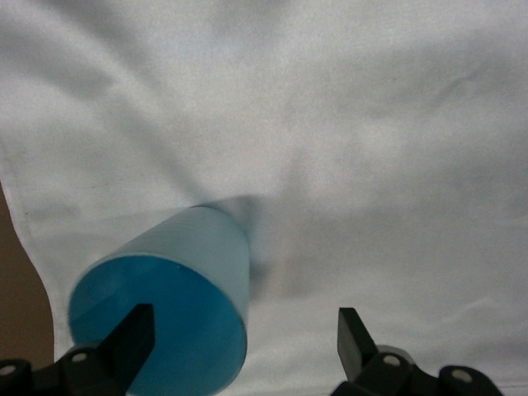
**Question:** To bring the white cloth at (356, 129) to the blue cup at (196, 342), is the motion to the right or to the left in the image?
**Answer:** Left.

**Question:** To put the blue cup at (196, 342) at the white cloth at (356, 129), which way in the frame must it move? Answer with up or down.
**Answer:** Up.

